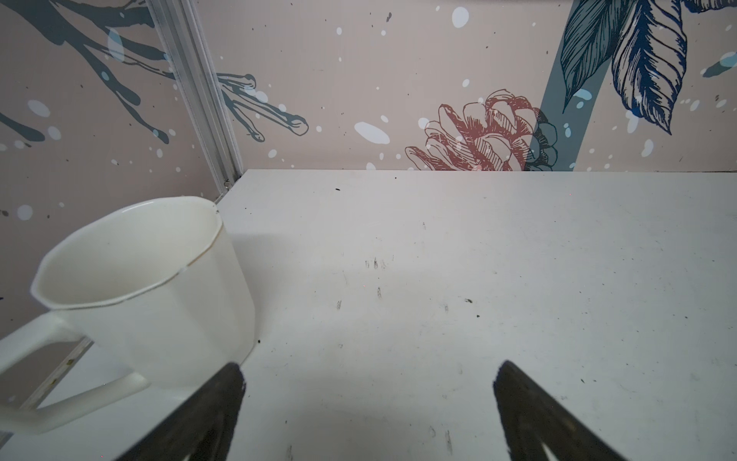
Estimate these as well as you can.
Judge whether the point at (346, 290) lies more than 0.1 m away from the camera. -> Yep
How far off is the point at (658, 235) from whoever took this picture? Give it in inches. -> 12.2
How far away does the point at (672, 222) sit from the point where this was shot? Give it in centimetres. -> 32.9
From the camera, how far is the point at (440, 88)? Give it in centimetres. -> 42.1
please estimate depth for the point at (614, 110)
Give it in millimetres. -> 426
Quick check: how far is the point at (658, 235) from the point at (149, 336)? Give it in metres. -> 0.494
